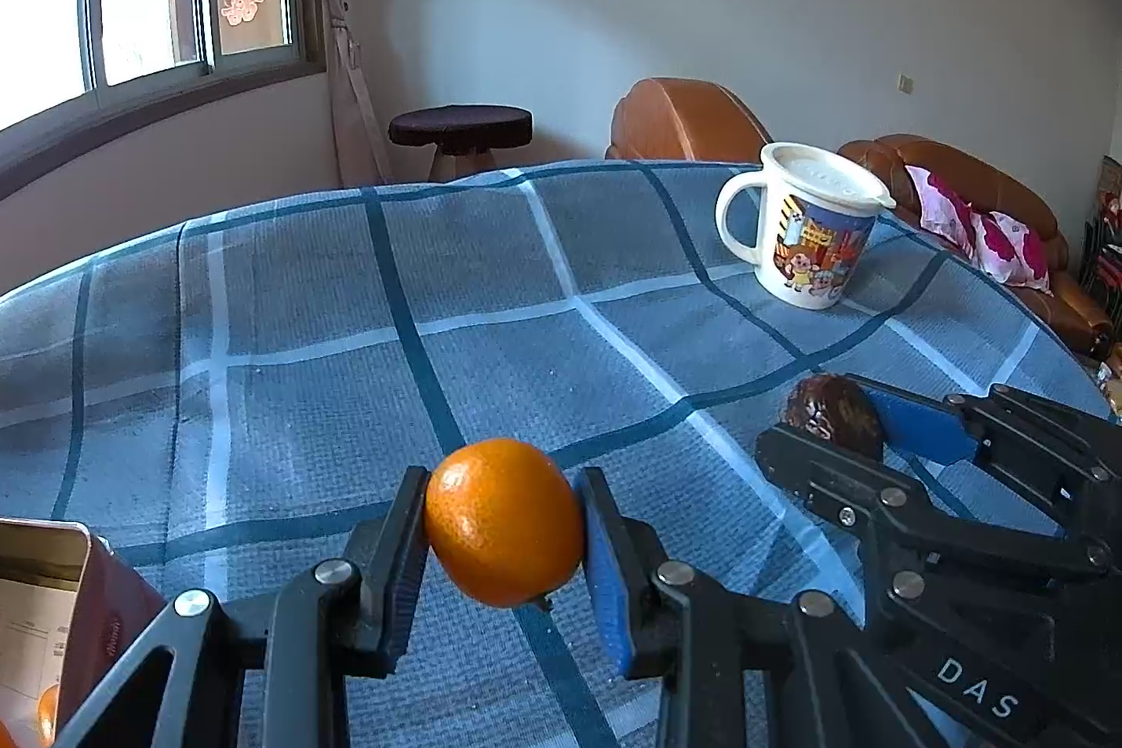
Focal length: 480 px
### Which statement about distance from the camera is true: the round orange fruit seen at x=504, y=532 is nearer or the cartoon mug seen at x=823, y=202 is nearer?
the round orange fruit is nearer

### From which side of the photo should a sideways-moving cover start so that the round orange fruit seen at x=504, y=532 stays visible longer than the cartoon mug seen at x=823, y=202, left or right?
right

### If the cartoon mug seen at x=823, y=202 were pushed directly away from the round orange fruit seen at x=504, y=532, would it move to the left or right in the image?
right

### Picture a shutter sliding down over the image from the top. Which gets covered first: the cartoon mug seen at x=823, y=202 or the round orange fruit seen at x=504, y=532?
the cartoon mug

